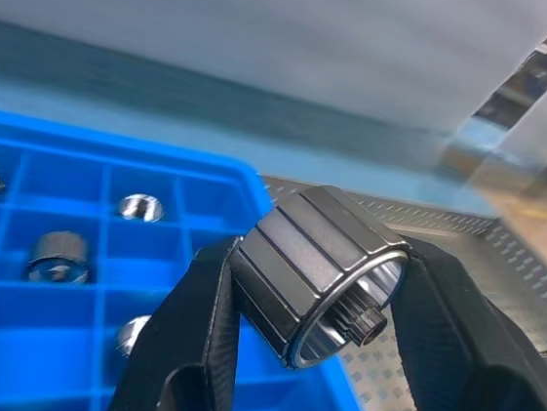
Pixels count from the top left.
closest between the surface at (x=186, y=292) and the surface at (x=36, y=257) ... The surface at (x=186, y=292).
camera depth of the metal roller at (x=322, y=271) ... 0.079 m.
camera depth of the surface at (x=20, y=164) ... 0.238 m.
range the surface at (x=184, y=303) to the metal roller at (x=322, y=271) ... 0.028 m.
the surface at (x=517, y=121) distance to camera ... 0.945 m.
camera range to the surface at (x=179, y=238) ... 0.253 m.
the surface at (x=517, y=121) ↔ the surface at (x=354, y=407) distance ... 1.002 m.
